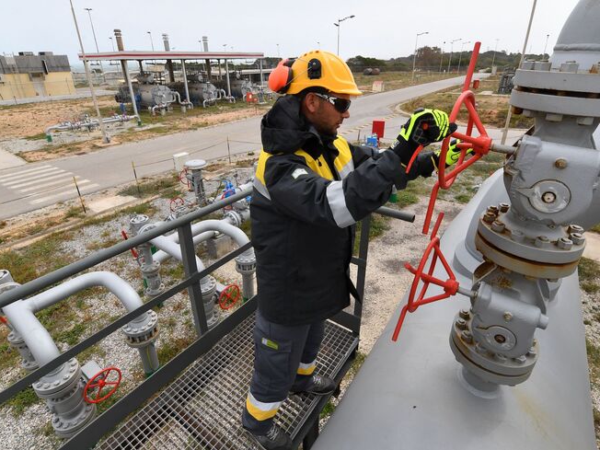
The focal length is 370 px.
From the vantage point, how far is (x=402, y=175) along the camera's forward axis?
155cm

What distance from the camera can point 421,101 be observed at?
30.6 meters

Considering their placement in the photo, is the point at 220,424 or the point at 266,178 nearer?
the point at 266,178

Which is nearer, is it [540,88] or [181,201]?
[540,88]

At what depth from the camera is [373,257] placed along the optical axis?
277 inches

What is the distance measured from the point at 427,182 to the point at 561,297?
9038mm

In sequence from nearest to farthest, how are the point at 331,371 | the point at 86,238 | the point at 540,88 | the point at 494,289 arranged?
the point at 540,88 → the point at 494,289 → the point at 331,371 → the point at 86,238

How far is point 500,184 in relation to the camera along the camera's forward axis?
3.14 metres

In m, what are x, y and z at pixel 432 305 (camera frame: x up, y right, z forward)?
(-0.53, 0.88, 2.44)

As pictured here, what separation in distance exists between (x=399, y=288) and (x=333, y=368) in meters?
3.21

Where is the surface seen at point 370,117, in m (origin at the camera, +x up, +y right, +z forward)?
(7.14, 4.69, 24.40)

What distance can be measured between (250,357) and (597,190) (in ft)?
10.1

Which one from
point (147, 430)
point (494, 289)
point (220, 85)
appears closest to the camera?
point (494, 289)

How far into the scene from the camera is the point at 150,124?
22.9 m

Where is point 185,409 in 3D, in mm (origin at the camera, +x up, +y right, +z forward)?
(-1347, -832, 2711)

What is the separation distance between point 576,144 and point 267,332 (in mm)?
1824

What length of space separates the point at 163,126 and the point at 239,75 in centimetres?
1643

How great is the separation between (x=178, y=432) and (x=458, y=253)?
2.64 m

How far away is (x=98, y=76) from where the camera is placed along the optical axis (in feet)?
216

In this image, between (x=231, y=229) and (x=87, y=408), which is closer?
(x=87, y=408)

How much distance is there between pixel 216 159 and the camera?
47.9 ft

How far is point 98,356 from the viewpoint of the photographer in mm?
4966

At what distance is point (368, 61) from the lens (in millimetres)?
72019
